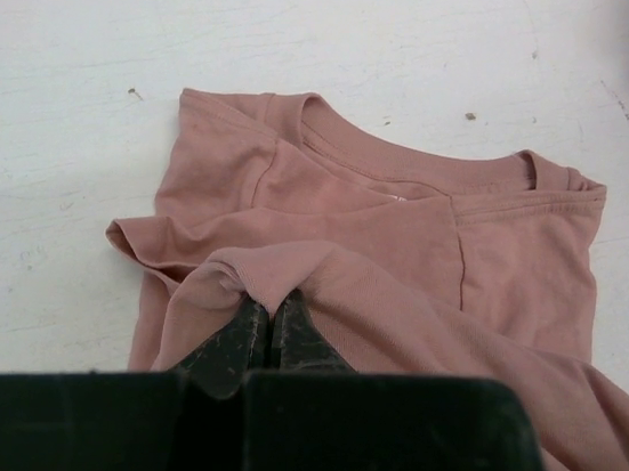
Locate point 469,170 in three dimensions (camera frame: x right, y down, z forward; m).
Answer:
(0.091, -0.038, 0.268)

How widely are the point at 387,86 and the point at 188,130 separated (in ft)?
0.422

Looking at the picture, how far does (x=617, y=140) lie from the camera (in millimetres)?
302

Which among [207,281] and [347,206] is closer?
[207,281]

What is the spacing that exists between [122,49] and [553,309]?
28.8 cm

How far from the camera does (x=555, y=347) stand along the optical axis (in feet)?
0.766

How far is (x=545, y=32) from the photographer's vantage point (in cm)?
32.2

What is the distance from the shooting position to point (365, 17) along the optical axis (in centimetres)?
30.1

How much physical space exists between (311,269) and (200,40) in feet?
0.637

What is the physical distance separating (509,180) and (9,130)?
11.29 inches

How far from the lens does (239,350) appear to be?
0.296 ft

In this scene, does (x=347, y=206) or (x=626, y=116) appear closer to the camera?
(x=347, y=206)

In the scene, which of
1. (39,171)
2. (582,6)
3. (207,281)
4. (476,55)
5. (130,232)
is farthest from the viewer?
(582,6)

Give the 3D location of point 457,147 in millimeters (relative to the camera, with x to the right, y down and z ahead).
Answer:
(88, -54, 282)

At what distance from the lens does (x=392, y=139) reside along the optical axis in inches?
10.89

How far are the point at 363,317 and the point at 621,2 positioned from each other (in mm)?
338

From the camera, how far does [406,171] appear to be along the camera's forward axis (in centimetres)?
26.0

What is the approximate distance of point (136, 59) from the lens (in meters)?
0.266

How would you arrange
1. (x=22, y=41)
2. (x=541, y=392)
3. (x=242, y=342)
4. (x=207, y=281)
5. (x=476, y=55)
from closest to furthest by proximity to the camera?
(x=242, y=342) < (x=207, y=281) < (x=541, y=392) < (x=22, y=41) < (x=476, y=55)

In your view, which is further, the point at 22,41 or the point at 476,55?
the point at 476,55

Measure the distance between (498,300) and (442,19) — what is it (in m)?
0.196

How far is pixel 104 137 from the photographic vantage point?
248 mm

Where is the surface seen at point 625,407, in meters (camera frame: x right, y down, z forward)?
(0.120, 0.067, 0.175)
